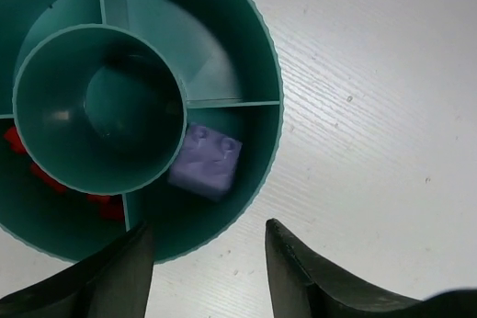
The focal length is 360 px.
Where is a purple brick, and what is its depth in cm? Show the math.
Location: (204, 163)
Edges: (194, 193), (219, 131)
Size in pixels = √((219 - 194)² + (193 - 131)²) = 67 px
Physical size ≈ 3.7 cm
Depth = focal length · physical size / size in pixels = 360 · 3.7 / 67 = 19.9 cm
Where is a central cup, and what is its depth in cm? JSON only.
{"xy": [99, 109], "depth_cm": 22.0}
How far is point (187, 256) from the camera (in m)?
0.276
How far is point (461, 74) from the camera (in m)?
0.264
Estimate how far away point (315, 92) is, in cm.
25.6
